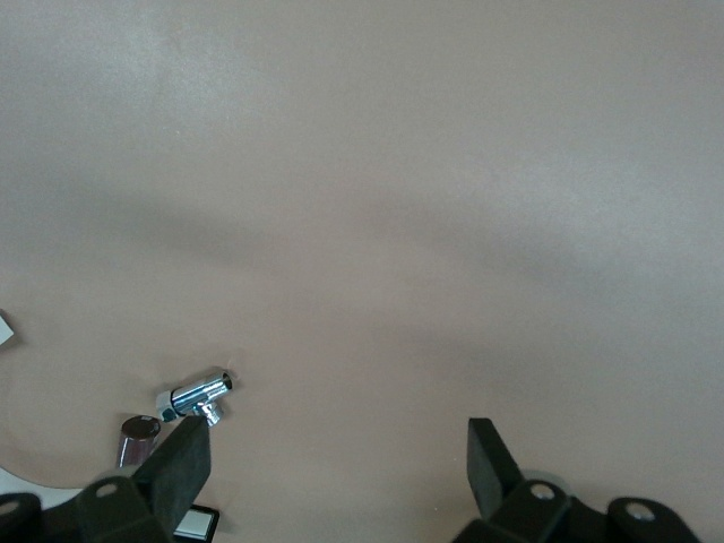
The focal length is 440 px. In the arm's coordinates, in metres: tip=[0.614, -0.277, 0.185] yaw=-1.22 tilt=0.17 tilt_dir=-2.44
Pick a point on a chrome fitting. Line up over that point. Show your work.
Chrome fitting: at (197, 395)
Where the gripper would land: (337, 296)
Offset right in the picture ≈ -0.114 m
Offset up in the picture ≈ -0.072 m
Picture right, in the arm's axes = (cos(yaw), sin(yaw)) = (cos(-1.22), sin(-1.22)) = (0.344, -0.939)
Picture up, in the arm's axes = (-sin(yaw), cos(yaw)) = (0.939, 0.344)
Move = offset right * picture right + offset up * picture up = -0.114 * (0.344, -0.939) + (-0.072) * (0.939, 0.344) = (-0.107, 0.082) m
Goal = tip + move = (0.614, -0.277) + (-0.107, 0.082) = (0.507, -0.195) m
Length of the move = sqrt((-0.107)^2 + 0.082^2) = 0.135 m
Lined up already (within 0.02 m)? 0.135 >= 0.02, so no
